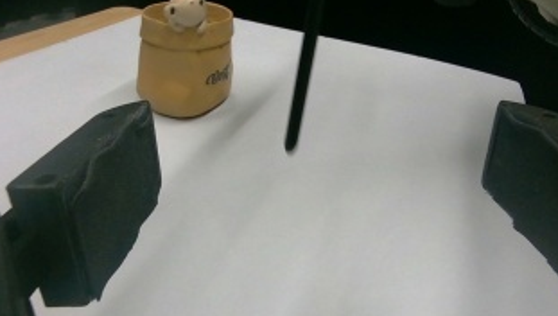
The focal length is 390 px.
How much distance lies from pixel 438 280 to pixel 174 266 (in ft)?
0.473

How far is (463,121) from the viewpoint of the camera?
37.1cm

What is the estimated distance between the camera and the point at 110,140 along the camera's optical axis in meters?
0.078

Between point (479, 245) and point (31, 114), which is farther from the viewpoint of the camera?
point (31, 114)

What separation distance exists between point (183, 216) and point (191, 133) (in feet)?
0.306

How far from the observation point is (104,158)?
76mm

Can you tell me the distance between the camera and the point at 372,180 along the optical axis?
28.6 centimetres

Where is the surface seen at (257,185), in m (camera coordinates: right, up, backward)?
(-0.014, -0.019, -0.271)

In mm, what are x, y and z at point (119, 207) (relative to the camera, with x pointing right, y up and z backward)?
(-32, -10, -81)

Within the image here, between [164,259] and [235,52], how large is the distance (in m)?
0.307

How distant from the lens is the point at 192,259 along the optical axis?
217mm

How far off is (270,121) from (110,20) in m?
0.351

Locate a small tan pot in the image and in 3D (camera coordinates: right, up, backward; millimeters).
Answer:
[185, 60], at (-72, 76, -301)

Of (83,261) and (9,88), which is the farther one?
(9,88)

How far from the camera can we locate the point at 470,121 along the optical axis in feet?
1.219

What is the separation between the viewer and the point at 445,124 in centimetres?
36.1

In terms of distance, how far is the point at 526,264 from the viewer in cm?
22.9

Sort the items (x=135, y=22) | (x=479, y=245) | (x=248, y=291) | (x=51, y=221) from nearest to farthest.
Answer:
(x=51, y=221) → (x=248, y=291) → (x=479, y=245) → (x=135, y=22)
